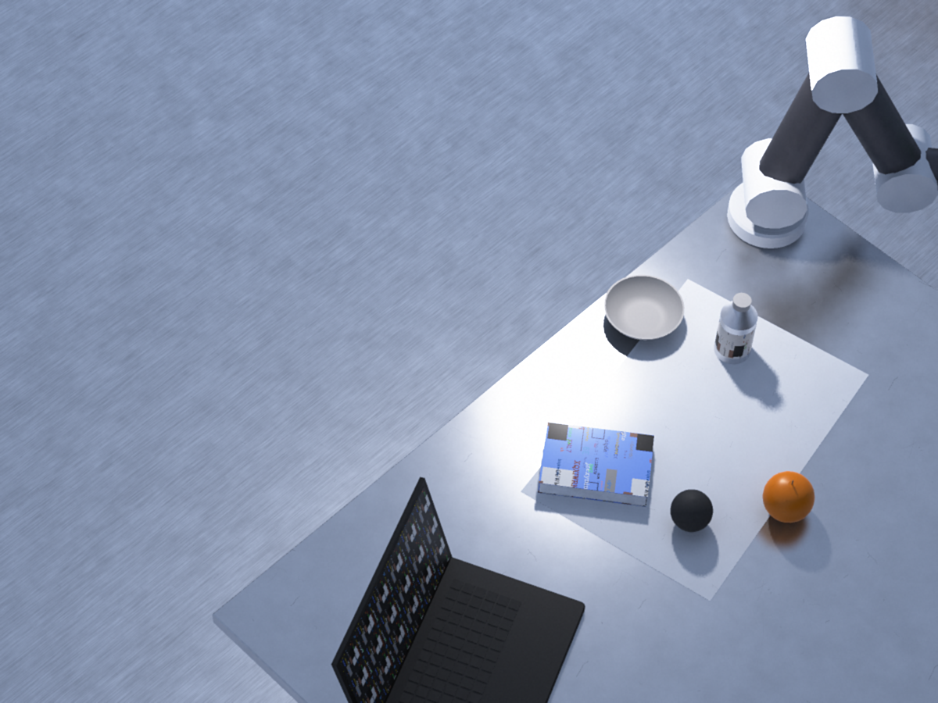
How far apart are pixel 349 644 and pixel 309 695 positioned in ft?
0.700

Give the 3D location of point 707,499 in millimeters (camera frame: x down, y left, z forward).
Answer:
(231, -372, 3467)

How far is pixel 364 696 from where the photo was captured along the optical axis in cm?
322.0

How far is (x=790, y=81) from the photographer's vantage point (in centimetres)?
495.0

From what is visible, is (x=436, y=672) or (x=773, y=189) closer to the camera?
(x=436, y=672)

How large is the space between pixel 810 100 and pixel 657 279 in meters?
0.401

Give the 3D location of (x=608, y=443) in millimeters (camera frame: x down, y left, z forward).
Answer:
(147, -223, 3557)

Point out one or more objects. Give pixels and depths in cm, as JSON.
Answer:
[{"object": "bottle", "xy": [735, 330], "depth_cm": 361.4}, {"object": "book", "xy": [596, 464], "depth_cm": 353.3}]

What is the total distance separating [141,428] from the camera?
14.324 feet

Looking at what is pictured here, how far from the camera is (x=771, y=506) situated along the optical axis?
347.2 centimetres

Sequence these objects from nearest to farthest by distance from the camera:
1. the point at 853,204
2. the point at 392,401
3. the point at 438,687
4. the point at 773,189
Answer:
the point at 438,687, the point at 773,189, the point at 392,401, the point at 853,204

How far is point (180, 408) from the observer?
4.395 meters

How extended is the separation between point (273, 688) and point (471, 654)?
2.610ft

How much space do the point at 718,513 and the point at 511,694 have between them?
0.467 metres

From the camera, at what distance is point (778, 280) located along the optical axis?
12.459 ft

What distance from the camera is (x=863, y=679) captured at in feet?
11.005

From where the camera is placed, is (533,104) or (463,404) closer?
(463,404)

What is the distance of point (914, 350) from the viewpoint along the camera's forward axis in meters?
3.717
